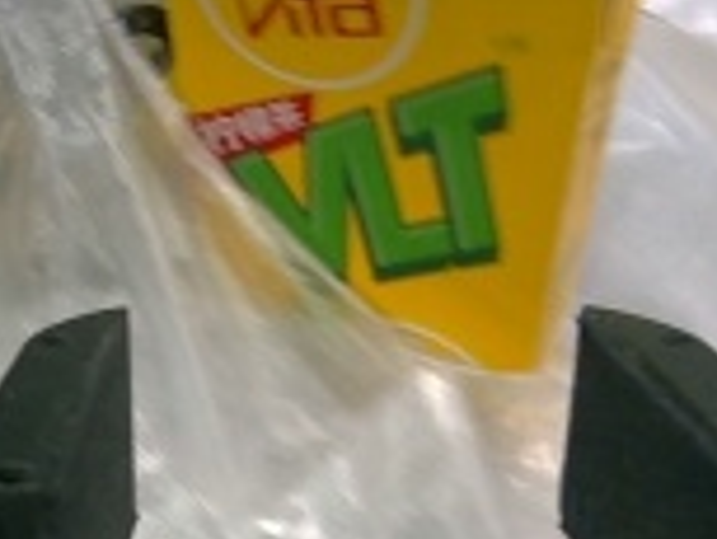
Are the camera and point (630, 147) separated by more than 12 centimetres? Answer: Yep
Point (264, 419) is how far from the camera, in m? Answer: 0.181 metres
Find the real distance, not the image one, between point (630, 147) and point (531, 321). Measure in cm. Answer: 9.2 centimetres
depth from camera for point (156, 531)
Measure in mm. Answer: 174 millimetres
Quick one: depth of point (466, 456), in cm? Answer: 17.8 centimetres
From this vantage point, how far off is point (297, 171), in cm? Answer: 16.5 centimetres
